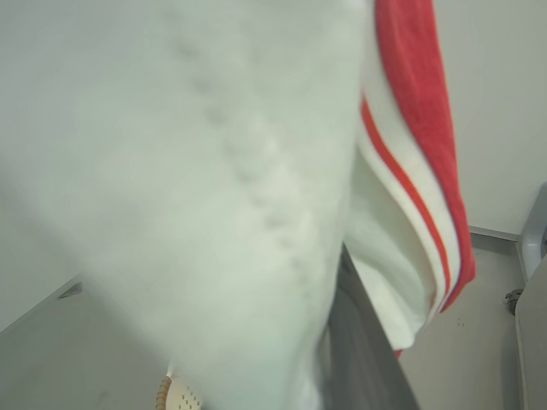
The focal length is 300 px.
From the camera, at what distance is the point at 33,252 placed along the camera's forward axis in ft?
2.025

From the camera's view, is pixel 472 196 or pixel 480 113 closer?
pixel 480 113

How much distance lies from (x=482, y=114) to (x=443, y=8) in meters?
0.223

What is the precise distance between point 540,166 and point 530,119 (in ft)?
0.353

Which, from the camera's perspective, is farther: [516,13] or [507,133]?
[507,133]

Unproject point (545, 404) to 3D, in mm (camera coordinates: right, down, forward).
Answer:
(307, 227, 299)

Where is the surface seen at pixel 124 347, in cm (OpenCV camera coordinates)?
(-28.4, 27.3, 58.7)

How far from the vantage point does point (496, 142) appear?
585 mm

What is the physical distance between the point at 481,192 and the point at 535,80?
0.833 feet

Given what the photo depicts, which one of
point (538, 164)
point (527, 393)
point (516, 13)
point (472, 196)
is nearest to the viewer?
point (527, 393)

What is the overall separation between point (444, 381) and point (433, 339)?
3.16 inches

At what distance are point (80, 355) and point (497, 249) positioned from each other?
3.190ft

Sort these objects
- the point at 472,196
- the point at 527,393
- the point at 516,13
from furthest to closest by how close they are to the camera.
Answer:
the point at 472,196 > the point at 516,13 > the point at 527,393

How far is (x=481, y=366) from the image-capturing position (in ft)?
1.635

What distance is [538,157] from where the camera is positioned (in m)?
0.559

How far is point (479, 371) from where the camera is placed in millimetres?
490

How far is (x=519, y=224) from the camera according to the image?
25.37 inches

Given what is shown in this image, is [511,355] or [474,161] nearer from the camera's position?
[511,355]

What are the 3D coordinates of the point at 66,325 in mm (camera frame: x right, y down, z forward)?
(-421, 246, 629)

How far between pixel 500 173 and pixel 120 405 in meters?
0.849

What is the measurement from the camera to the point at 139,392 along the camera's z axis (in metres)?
0.503

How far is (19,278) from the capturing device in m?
0.603

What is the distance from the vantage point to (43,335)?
0.606m
